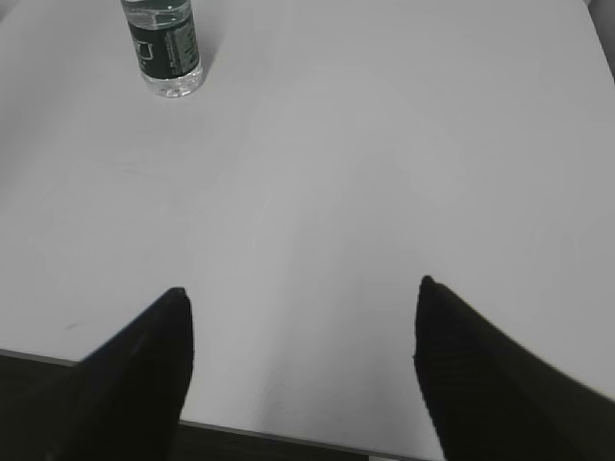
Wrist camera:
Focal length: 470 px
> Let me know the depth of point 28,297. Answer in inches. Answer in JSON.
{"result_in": 13.9}
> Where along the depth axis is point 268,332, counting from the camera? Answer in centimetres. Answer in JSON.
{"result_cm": 34.8}
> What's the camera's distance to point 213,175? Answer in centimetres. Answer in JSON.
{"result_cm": 42.5}
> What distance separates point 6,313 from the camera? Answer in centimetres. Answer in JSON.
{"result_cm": 34.5}
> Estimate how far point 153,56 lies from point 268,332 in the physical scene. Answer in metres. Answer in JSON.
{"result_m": 0.260}
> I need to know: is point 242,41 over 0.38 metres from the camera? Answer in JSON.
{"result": true}
